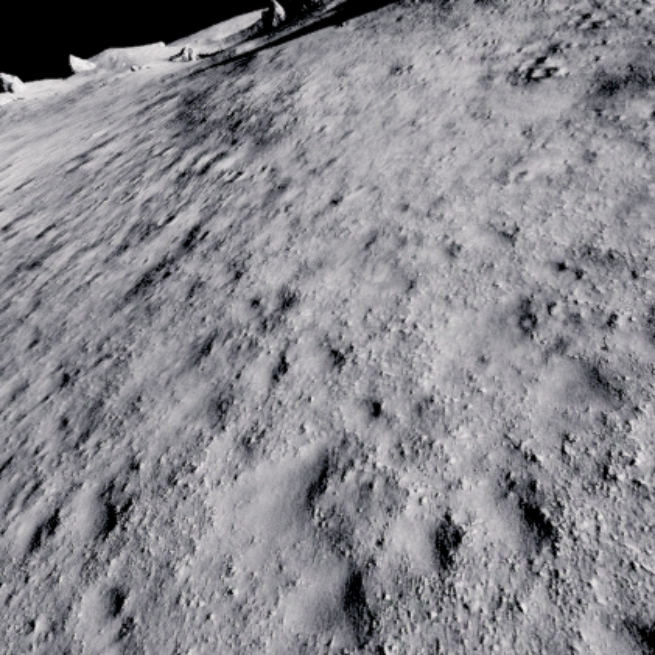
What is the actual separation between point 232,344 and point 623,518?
689 cm

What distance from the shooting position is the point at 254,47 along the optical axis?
37683mm

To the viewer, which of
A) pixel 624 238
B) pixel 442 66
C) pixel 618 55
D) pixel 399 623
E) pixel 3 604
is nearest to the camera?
pixel 399 623

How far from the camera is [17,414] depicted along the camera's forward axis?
390 inches

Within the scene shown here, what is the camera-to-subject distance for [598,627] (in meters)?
4.31

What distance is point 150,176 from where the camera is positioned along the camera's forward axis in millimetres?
18459

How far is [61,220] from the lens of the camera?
17.7 m

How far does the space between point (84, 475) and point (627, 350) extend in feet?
27.4

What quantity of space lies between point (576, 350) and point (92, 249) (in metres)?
13.3

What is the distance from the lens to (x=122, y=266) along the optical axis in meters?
13.6

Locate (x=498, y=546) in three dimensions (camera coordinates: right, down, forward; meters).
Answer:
(1.87, 2.39, 5.16)

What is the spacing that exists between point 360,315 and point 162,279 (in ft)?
18.8

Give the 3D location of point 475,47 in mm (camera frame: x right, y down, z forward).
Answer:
(5556, -10341, 18824)

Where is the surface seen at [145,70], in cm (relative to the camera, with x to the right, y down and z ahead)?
(-1548, -2196, 4542)

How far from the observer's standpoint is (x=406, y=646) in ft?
15.4

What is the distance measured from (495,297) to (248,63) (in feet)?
89.7

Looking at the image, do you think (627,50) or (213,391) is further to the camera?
(627,50)

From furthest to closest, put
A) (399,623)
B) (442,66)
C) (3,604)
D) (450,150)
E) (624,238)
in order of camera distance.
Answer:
(442,66), (450,150), (624,238), (3,604), (399,623)

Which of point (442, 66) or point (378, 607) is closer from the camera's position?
point (378, 607)

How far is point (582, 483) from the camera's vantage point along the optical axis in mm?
5399

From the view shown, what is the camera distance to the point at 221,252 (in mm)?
12522

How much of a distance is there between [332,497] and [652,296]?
559cm

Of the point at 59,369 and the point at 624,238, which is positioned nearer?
the point at 624,238
